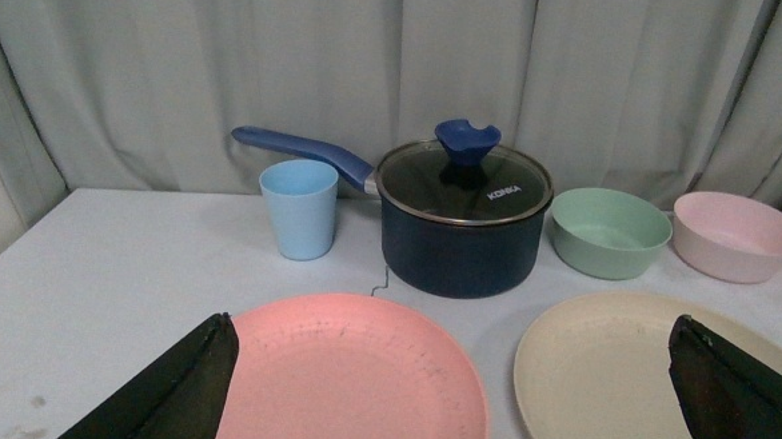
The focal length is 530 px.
Please report the left/right offset of the pink plate at [356, 415] from the gripper. [millimeters] Leave out the unit. Positive means right.
-35
You're trying to reach the cream-beige plate at [594, 386]. Move left or right?
right
How far should I advance the hand so its fingertips are level with the cream-beige plate at [594, 386] in millimeters? Leave out the unit.
206
